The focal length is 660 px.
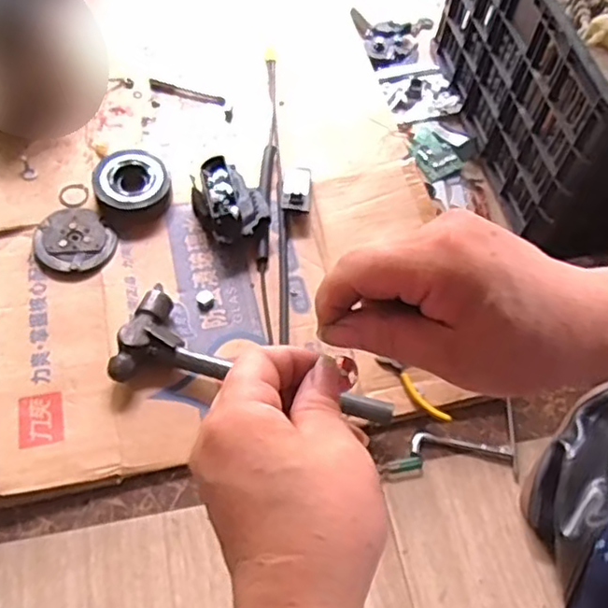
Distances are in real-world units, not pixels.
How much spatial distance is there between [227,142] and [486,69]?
1.332ft

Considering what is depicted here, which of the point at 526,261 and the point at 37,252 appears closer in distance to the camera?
the point at 526,261

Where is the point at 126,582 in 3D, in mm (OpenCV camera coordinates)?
(-185, 291, 692)

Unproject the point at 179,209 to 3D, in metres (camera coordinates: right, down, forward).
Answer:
(-0.177, -0.134, 0.933)

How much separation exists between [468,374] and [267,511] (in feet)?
0.339

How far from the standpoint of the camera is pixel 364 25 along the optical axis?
1.151 m

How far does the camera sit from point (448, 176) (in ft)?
3.303

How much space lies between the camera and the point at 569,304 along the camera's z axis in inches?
10.58

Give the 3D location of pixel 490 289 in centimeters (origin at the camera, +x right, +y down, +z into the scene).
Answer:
(7.4, -0.6, 26.0)

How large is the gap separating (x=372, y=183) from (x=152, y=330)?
38.4 cm

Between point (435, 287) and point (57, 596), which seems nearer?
point (435, 287)

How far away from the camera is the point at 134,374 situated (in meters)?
0.781

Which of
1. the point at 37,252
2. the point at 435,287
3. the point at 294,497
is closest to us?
the point at 294,497

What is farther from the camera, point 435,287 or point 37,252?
point 37,252

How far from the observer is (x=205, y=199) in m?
0.875

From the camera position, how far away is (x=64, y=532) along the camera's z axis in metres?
0.713

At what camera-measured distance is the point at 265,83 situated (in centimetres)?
106.3

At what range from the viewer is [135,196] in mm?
897

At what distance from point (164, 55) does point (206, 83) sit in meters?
0.093

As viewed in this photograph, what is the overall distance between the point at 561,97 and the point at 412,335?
25.96 inches

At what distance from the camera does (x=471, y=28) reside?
3.340ft

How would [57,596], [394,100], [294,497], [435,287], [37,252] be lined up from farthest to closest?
1. [394,100]
2. [37,252]
3. [57,596]
4. [435,287]
5. [294,497]

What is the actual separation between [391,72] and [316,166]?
242 millimetres
